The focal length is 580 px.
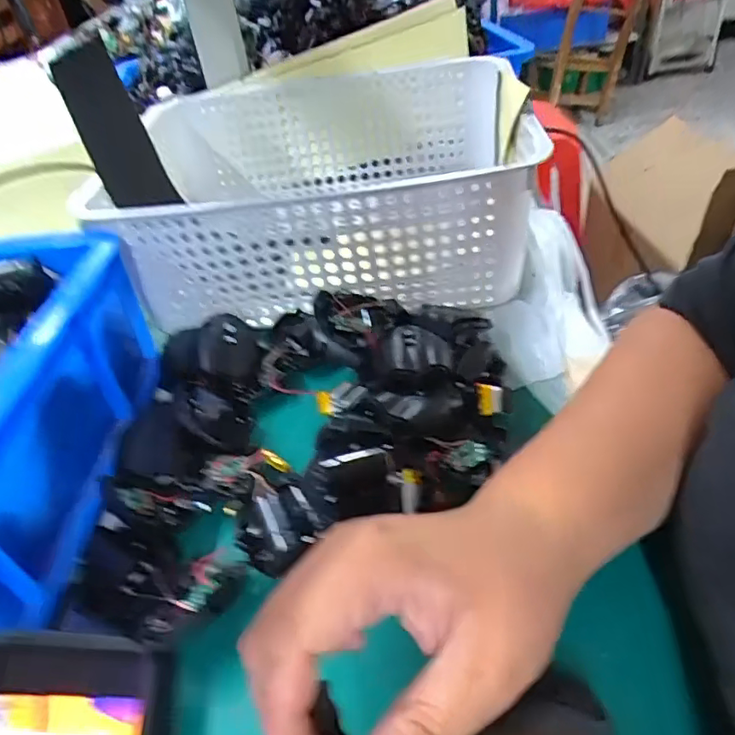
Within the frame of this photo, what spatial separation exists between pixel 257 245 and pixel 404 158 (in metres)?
0.286

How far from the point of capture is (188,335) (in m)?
0.464

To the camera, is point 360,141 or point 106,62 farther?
point 360,141

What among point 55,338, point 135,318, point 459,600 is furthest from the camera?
point 135,318

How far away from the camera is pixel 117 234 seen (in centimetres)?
42.6

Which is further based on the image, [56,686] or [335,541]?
[56,686]

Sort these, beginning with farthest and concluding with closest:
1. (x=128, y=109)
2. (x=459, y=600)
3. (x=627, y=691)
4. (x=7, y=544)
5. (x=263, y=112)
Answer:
(x=263, y=112) > (x=128, y=109) > (x=7, y=544) > (x=627, y=691) > (x=459, y=600)

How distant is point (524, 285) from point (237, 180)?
0.353 m

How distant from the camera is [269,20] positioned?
0.886 meters

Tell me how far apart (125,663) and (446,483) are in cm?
18.8

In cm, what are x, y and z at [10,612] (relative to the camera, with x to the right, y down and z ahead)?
(-19.1, 13.1, 31.0)

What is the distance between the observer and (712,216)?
1019 mm

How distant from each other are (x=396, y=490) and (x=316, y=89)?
0.429 metres

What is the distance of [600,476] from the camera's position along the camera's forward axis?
24.3 cm

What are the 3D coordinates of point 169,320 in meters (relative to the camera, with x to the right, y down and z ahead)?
(-0.168, -0.040, 0.490)

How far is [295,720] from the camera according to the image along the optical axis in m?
0.166

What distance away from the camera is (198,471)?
0.372 metres

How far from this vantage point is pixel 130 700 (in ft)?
0.847

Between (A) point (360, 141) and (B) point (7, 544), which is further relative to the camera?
(A) point (360, 141)

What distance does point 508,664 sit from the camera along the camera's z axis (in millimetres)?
180

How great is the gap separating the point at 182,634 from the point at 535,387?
272 mm

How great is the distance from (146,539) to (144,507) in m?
0.021

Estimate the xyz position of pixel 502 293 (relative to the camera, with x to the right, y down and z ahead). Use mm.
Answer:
(109, -60, 468)
